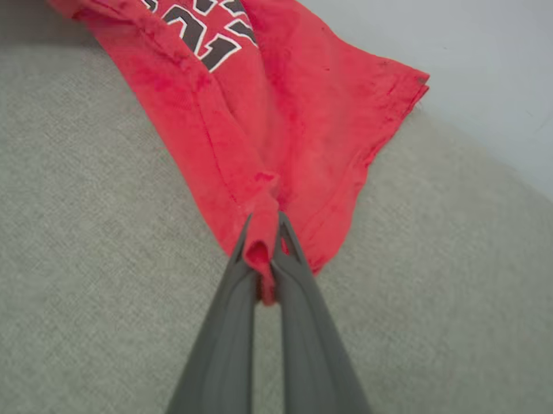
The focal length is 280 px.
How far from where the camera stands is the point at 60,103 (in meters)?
0.19

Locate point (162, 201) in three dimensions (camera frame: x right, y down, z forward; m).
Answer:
(-0.072, -0.004, 0.176)

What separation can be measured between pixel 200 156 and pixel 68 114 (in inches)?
4.00

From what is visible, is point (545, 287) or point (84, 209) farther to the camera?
point (545, 287)

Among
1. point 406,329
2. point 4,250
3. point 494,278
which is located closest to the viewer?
point 4,250

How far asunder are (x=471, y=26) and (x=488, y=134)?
0.17m

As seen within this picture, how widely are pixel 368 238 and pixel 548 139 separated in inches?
15.45

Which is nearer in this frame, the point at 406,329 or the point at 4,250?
the point at 4,250

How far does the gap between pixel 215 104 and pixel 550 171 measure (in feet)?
1.68

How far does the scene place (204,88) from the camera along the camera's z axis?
0.627 feet

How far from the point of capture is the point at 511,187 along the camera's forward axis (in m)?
0.28

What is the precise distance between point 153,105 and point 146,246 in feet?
0.33

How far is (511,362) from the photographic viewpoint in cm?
19.3

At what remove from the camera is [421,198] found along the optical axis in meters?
0.23

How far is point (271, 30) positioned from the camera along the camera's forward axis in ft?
0.81

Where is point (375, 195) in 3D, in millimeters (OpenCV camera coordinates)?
(75, -9, 220)

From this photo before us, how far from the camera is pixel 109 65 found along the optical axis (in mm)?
212

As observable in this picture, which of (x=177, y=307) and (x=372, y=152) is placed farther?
(x=372, y=152)

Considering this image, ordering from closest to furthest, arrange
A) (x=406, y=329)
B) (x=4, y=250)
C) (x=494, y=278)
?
1. (x=4, y=250)
2. (x=406, y=329)
3. (x=494, y=278)

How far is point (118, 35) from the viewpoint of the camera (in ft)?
0.69

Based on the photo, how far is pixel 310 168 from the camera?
0.19 meters

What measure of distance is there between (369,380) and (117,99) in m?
0.25

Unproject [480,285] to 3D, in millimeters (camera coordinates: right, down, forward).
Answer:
(149, 58, 211)
